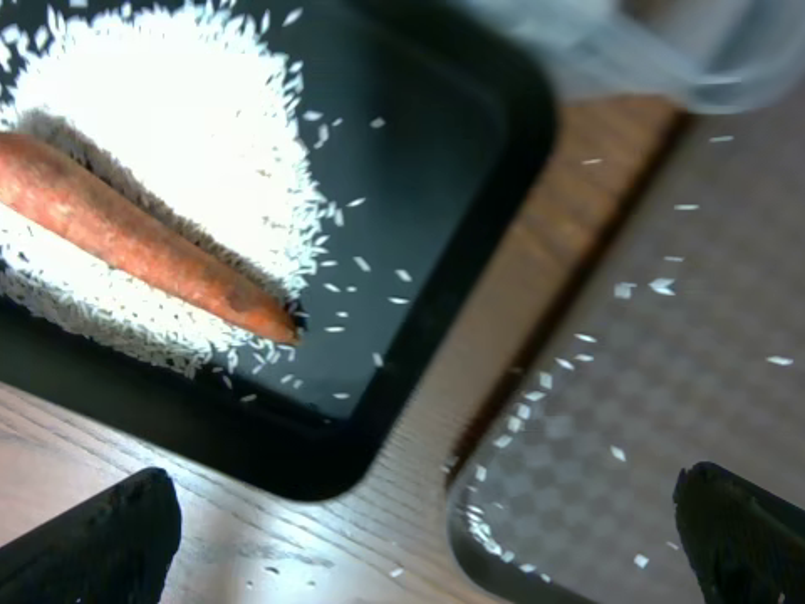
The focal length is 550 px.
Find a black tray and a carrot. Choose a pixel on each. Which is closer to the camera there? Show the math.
Black tray: pixel (406, 66), depth ≈ 21.3 cm
Carrot: pixel (25, 173), depth ≈ 18.4 cm
Compare the depths: 18.4 < 21.3
Closer to the camera: carrot
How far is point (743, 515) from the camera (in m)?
0.07
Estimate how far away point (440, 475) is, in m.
0.26
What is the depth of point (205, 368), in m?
0.23
